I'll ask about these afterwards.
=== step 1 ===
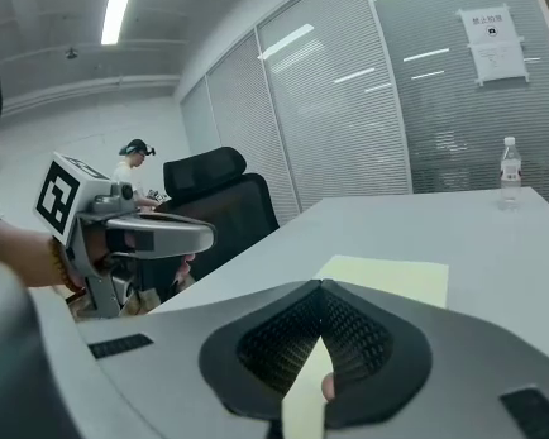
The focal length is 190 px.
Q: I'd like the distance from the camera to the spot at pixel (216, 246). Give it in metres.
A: 0.795 metres
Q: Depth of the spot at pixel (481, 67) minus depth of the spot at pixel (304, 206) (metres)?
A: -1.419 metres
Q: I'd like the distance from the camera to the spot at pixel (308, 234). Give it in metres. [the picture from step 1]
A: 0.689 metres
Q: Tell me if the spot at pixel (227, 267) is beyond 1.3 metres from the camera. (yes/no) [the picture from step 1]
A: no
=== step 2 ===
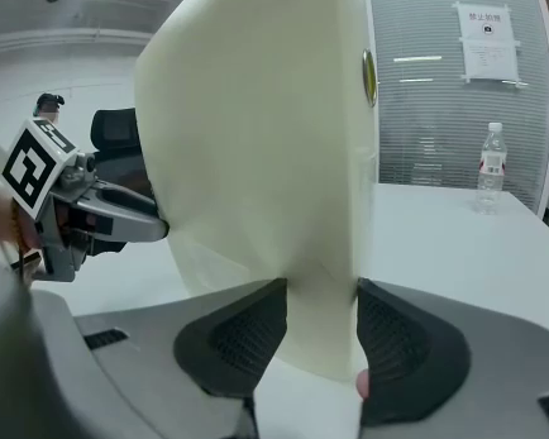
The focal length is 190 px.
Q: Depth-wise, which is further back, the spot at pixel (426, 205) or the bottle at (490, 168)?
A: the spot at pixel (426, 205)
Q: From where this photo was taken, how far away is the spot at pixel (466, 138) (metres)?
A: 0.630 metres
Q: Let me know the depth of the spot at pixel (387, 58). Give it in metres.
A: 0.716 metres
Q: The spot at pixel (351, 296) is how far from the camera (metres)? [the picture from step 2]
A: 0.104 metres
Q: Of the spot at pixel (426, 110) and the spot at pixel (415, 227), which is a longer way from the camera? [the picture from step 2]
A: the spot at pixel (426, 110)
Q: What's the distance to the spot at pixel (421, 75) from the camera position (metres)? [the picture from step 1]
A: 0.710 metres
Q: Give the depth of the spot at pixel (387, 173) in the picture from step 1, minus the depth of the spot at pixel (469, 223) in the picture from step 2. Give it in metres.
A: 0.862 metres
